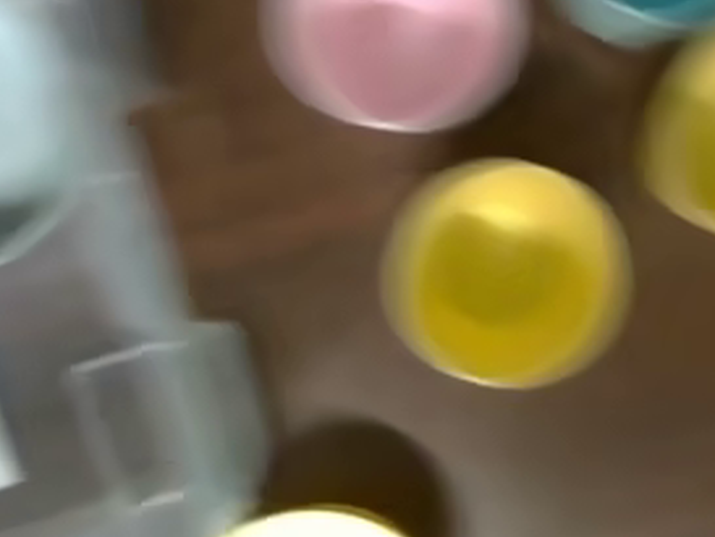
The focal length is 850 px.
closest to lens, the spot at pixel (163, 525) or the spot at pixel (477, 208): the spot at pixel (477, 208)
the spot at pixel (276, 284) distance to camera: 384 millimeters
depth difference (the spot at pixel (532, 137) farther than the spot at pixel (341, 87)): 71 millimeters
the spot at pixel (648, 158) depth: 360 millimeters
camera-to-spot at pixel (627, 234) distance: 363 millimeters
